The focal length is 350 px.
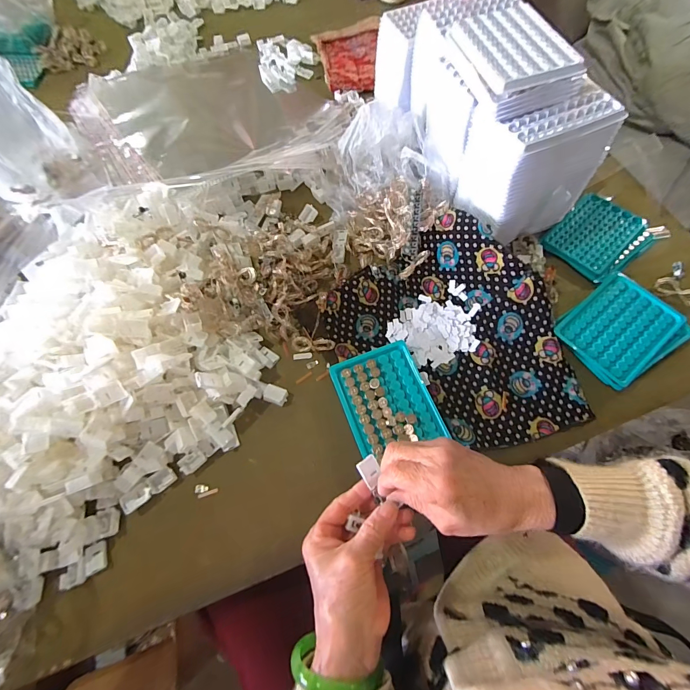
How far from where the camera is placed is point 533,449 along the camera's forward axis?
1.235 feet

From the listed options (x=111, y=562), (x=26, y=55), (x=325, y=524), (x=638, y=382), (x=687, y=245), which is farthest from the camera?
(x=26, y=55)

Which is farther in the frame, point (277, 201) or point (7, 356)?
point (277, 201)

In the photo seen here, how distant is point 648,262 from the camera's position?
0.462 meters

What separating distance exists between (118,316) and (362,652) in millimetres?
390

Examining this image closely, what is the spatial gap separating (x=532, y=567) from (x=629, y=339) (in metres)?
0.300

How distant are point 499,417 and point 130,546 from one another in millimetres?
419

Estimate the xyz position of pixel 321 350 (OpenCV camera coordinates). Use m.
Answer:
(-0.028, 0.008, 0.444)

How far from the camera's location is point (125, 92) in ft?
2.132

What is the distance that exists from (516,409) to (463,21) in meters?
0.425

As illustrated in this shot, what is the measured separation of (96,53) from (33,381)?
2.502ft

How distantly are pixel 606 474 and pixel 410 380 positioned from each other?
19.8 cm

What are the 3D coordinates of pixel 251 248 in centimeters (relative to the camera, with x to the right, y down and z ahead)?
(-12.3, -12.7, 47.9)

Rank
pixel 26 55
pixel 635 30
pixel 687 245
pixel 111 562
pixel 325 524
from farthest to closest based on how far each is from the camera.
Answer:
1. pixel 635 30
2. pixel 26 55
3. pixel 687 245
4. pixel 111 562
5. pixel 325 524

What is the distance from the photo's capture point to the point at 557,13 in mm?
1569

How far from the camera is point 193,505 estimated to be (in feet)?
1.261

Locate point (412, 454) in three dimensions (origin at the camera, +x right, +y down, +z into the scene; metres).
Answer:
(0.057, 0.093, 0.292)

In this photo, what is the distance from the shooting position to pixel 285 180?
564 mm

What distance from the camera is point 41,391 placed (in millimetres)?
367

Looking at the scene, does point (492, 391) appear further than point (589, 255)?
No

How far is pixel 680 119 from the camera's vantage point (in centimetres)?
117.8

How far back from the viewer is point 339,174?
0.538 metres

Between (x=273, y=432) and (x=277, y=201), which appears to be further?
(x=277, y=201)
